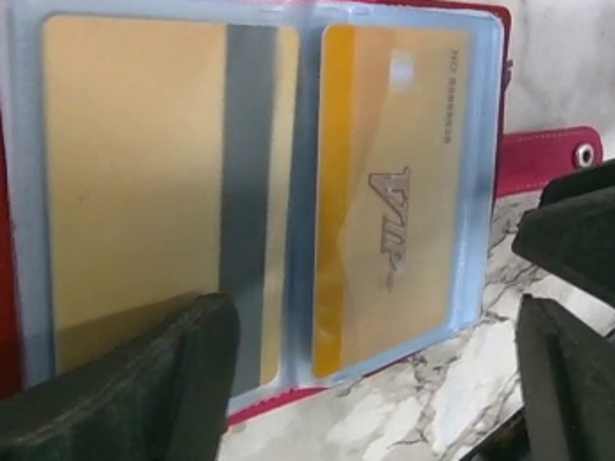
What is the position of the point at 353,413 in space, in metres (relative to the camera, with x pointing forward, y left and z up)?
(0.211, -0.014, -0.055)

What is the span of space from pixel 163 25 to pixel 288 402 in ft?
0.340

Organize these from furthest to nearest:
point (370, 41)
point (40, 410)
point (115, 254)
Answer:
point (370, 41) > point (115, 254) > point (40, 410)

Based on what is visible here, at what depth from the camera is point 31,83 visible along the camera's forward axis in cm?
12.0

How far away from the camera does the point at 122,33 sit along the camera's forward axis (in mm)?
127

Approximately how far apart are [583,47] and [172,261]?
17.8 cm

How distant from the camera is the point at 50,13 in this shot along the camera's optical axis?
119 millimetres

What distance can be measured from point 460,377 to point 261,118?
5.40 inches

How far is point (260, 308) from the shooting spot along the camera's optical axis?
0.166 metres

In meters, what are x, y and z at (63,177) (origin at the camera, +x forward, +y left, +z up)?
(0.127, 0.042, 0.009)

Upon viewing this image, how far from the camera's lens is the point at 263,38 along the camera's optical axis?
0.480ft

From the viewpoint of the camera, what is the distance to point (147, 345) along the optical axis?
0.371 feet

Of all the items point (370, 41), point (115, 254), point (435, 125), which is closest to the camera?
point (115, 254)

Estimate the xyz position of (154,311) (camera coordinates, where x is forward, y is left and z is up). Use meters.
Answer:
(0.146, 0.030, -0.016)

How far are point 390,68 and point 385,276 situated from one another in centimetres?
5.4

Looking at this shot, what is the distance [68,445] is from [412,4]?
0.142 m

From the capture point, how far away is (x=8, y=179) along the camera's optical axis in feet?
0.403

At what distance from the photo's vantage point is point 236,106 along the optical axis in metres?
0.147

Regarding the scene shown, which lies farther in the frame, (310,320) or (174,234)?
(310,320)

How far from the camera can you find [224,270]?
156mm

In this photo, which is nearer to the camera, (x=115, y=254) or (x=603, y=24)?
(x=115, y=254)

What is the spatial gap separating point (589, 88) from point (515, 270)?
7.6 cm

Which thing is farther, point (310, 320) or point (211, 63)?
point (310, 320)
